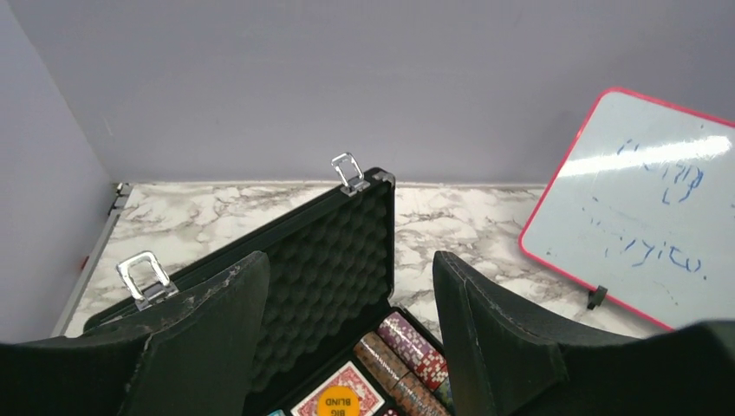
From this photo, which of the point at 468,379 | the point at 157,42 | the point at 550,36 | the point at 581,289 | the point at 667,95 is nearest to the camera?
the point at 468,379

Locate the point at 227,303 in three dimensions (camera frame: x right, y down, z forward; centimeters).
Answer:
(-3.9, 2.5, 10.2)

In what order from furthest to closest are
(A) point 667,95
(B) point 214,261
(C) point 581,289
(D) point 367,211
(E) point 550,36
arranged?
(A) point 667,95 → (C) point 581,289 → (E) point 550,36 → (D) point 367,211 → (B) point 214,261

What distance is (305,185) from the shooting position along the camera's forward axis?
28.03 inches

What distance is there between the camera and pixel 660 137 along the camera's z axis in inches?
21.85

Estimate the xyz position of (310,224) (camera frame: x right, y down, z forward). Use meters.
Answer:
(-0.058, 0.012, 0.363)

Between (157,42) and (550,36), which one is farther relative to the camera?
(550,36)

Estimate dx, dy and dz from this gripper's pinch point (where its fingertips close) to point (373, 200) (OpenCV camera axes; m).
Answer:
(0.010, -0.032, 0.261)

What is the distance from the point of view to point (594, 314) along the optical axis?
0.58 metres

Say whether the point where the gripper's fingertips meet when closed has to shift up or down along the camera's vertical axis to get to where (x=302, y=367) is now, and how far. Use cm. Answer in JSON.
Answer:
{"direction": "down", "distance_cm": 16.6}

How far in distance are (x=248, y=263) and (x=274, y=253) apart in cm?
22.5

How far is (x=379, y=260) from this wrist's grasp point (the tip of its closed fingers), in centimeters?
33.4

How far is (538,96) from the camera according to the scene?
0.64 meters

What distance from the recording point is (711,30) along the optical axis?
0.58 metres

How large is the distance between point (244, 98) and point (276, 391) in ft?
1.40

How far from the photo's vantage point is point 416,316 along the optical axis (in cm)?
55.2

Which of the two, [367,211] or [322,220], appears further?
[367,211]

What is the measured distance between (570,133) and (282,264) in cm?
61.1

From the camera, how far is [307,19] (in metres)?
0.51

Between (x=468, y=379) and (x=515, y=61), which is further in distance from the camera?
(x=515, y=61)

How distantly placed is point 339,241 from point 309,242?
42 millimetres

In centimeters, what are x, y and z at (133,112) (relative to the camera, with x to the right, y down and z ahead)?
(-37.6, -15.8, 58.8)

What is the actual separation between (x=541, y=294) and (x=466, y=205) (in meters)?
0.21

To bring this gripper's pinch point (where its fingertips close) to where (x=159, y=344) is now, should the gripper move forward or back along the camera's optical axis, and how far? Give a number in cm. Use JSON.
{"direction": "back", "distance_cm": 8.0}

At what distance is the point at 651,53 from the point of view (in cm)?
60.0

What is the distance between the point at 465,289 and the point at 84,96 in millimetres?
677

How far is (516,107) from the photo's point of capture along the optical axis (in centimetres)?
65.1
